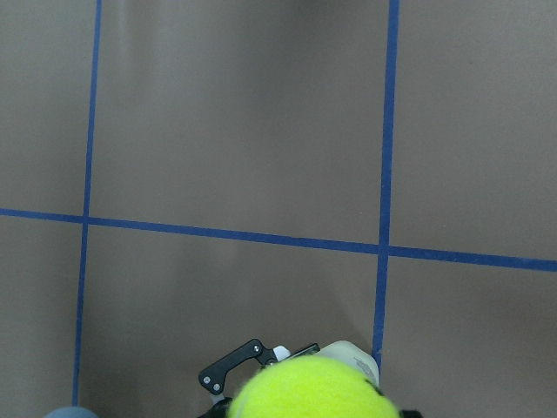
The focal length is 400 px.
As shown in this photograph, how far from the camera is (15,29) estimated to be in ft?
2.001

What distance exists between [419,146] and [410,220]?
0.243 ft

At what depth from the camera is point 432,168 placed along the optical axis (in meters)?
0.393

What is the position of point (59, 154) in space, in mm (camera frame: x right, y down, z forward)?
(-313, -76, 573)

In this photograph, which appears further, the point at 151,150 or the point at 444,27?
the point at 151,150

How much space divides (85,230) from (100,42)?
0.259m

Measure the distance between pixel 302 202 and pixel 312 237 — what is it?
3.9 cm

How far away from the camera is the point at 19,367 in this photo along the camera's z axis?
59.7 centimetres

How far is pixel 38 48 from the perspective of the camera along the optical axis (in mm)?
591

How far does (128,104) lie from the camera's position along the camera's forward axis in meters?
0.529

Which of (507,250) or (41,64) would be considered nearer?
(507,250)

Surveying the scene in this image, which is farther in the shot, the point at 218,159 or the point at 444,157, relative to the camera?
the point at 218,159

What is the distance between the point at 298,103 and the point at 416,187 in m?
0.156

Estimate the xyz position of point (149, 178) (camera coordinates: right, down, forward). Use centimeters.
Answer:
(-16.6, -3.7, 51.5)

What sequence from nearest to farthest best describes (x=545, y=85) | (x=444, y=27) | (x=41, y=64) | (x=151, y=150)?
1. (x=545, y=85)
2. (x=444, y=27)
3. (x=151, y=150)
4. (x=41, y=64)

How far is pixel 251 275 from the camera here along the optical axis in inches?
18.14

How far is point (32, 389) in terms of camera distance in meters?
0.587

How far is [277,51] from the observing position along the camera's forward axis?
454 mm

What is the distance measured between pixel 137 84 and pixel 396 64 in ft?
1.068

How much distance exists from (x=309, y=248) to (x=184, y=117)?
225mm

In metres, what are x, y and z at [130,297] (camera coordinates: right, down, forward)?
(-0.193, 0.117, 0.523)

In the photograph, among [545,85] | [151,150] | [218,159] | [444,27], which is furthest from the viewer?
[151,150]

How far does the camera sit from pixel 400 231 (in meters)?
0.403
